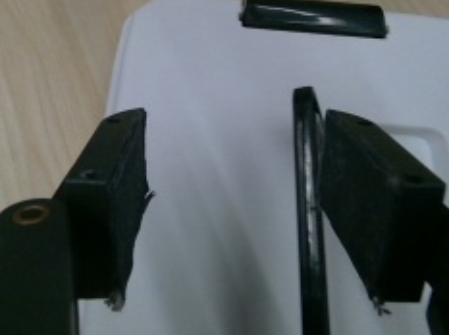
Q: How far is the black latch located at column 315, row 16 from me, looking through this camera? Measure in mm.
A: 199 mm
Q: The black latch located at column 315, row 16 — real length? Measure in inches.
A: 2.7 in
